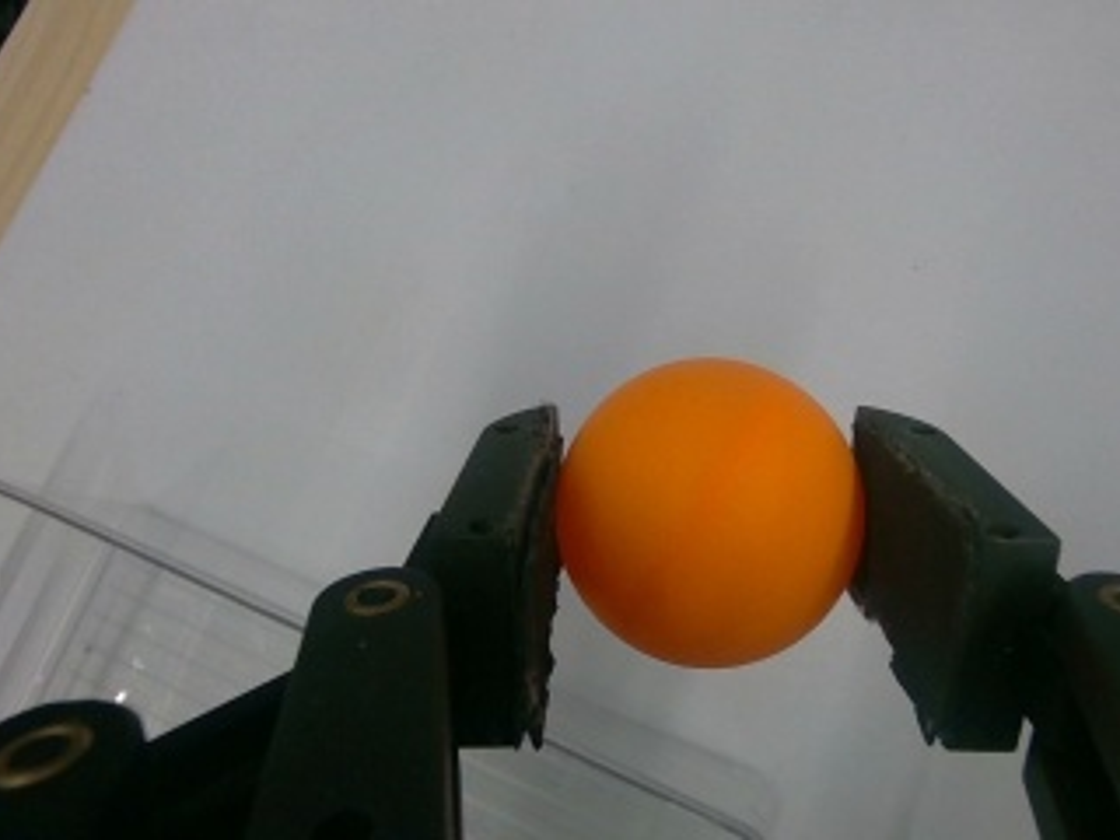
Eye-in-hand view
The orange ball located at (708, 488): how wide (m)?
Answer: Looks like 0.034 meters.
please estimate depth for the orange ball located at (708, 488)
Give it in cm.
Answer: 7.7 centimeters, roughly.
